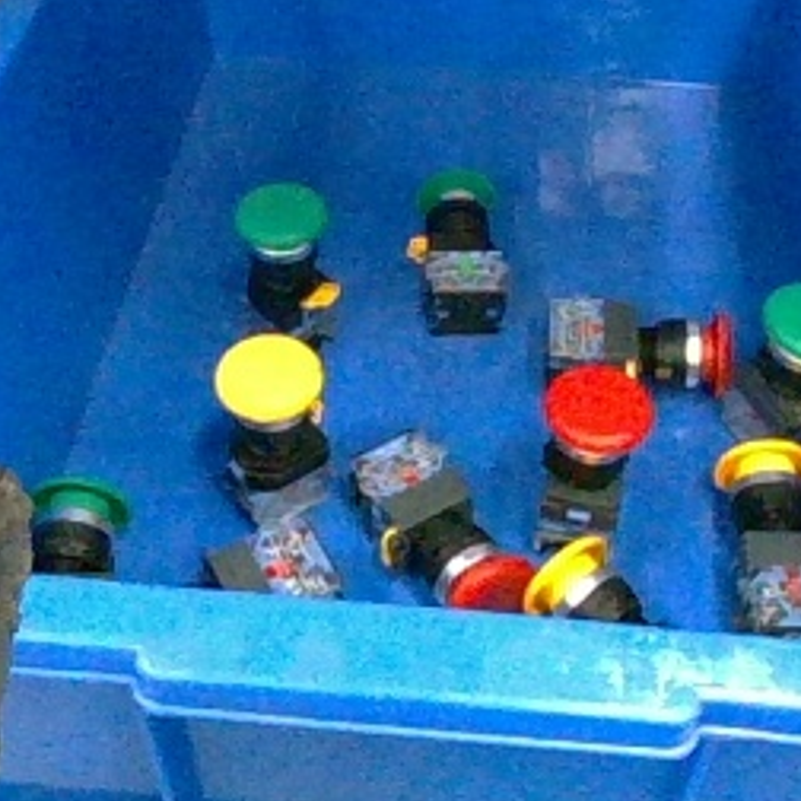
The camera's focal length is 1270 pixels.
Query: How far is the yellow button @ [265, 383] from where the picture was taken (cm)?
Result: 46.4 centimetres or so.
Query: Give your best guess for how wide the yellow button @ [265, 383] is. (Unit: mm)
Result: Looks like 39 millimetres.
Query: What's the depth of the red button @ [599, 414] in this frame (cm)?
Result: Roughly 46.0 centimetres from the viewpoint.
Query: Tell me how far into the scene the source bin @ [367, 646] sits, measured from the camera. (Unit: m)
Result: 0.276 metres from the camera.
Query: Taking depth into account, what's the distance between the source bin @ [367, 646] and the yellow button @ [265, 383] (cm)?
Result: Close to 19.6 centimetres.
